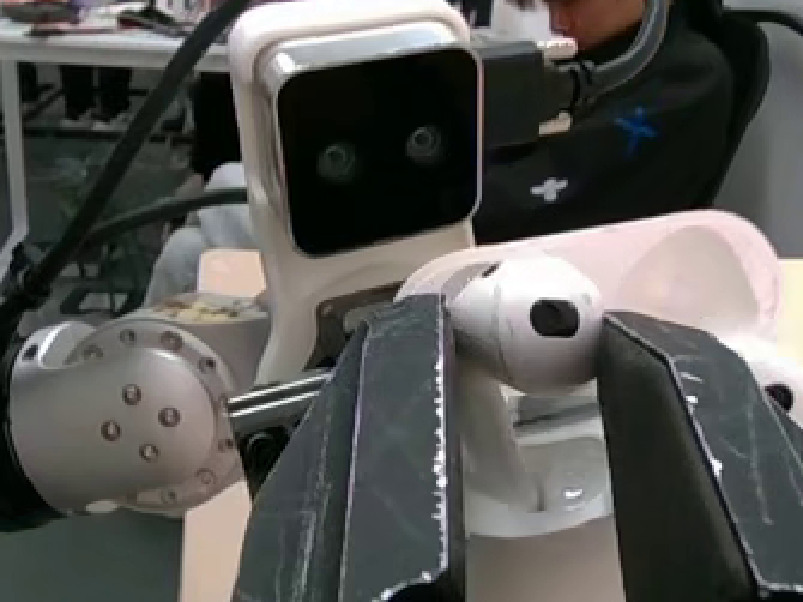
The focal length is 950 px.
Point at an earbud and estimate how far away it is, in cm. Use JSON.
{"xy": [526, 317], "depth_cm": 9.8}
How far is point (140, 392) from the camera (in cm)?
25.3
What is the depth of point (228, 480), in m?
0.269
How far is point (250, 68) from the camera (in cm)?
18.1
